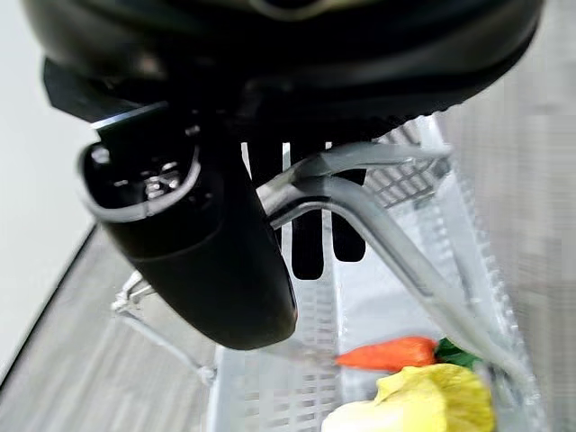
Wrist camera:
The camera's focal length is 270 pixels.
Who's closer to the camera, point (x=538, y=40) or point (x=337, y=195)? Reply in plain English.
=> It looks like point (x=337, y=195) is nearer.
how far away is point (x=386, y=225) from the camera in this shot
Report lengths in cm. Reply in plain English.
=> 10.1 centimetres, roughly.
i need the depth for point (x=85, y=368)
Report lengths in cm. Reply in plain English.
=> It's 127.4 centimetres away.
